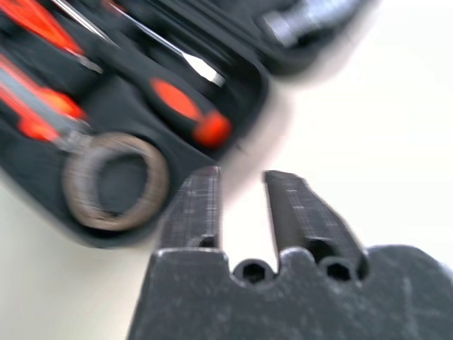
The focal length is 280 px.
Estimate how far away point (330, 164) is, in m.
0.189
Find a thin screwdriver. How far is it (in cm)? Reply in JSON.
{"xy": [27, 13], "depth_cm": 19.8}
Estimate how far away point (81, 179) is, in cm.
16.2
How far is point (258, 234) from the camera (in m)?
0.174
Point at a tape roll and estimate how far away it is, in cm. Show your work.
Pixel: (85, 164)
Opposite edges: (63, 182), (168, 182)
Span in the image = 168 - 63 = 105 px
Real span ≈ 6.0 cm
Depth = focal length * real span / span in the image = 280 * 6.0 / 105 = 16.0 cm
